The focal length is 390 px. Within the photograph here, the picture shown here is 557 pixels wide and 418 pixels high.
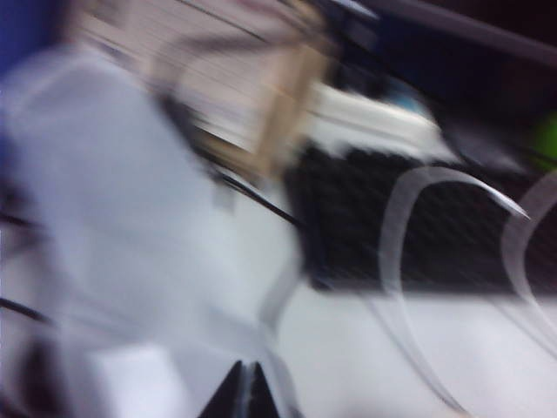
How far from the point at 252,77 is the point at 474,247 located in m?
0.22

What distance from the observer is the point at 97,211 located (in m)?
0.21

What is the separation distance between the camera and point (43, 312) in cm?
21.7

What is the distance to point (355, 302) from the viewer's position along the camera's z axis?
28.8 cm

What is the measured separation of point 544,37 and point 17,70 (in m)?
0.46

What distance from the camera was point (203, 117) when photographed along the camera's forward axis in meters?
0.33

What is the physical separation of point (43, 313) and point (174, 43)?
0.22m

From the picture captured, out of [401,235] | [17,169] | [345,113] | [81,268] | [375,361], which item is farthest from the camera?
[345,113]

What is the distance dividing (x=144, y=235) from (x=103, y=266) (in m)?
0.03

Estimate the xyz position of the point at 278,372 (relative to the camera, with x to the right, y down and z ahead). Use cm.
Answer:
(-0.4, 9.6, 23.5)

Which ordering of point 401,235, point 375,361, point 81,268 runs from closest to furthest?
point 81,268 → point 375,361 → point 401,235

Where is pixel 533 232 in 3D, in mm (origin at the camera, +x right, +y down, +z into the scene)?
(220, 19, 352)

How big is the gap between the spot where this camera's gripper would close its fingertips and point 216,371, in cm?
12.2

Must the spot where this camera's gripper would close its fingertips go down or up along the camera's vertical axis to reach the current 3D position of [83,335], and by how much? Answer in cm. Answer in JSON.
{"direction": "down", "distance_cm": 2.3}

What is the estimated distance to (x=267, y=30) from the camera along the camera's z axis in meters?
0.30

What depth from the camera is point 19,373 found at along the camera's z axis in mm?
190

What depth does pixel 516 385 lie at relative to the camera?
0.28 meters

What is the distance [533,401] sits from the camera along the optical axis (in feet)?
0.89

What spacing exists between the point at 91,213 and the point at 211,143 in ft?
0.47

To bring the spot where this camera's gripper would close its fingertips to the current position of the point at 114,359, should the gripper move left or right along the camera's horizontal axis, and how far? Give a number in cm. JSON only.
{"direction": "left", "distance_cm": 7.3}

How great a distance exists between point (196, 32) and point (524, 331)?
34.9cm

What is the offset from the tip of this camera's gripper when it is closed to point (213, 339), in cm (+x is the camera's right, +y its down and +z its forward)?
(-3.0, 3.3, 12.2)

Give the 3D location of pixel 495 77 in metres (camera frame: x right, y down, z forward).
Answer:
(0.294, -0.185, 0.556)

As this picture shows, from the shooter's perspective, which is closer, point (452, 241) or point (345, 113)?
point (452, 241)

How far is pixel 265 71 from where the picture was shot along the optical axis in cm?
30.9

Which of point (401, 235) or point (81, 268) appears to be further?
point (401, 235)

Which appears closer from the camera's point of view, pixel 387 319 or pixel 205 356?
pixel 205 356
